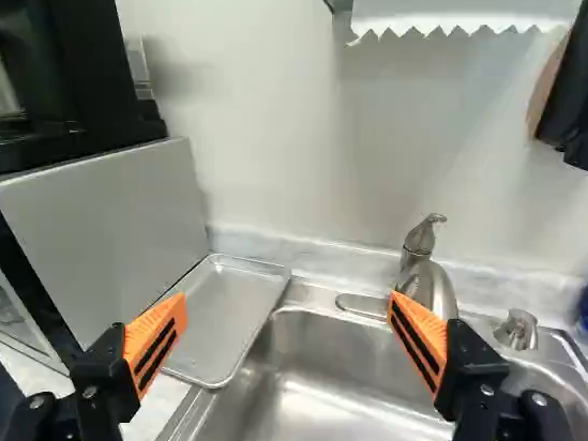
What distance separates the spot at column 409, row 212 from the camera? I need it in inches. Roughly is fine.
21 in.
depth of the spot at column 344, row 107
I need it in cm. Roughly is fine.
49 cm.
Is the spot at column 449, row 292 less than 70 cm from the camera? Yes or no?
Yes.
